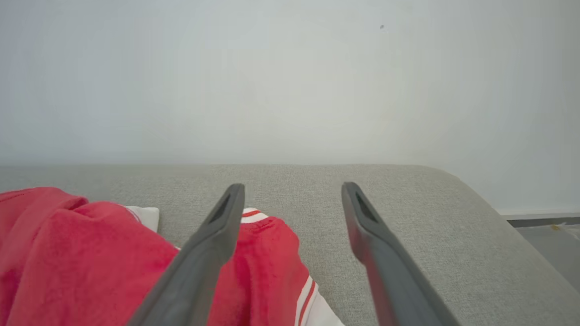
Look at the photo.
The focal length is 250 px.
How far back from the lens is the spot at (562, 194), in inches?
27.1 in from the camera.
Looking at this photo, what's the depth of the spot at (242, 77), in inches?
That's 19.5 in.
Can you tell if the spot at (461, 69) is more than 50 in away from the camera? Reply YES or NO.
NO
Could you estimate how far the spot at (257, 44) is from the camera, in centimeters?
That's 47.0 cm.
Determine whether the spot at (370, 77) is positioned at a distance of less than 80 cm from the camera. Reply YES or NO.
YES
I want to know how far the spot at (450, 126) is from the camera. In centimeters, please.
About 56.1 cm.
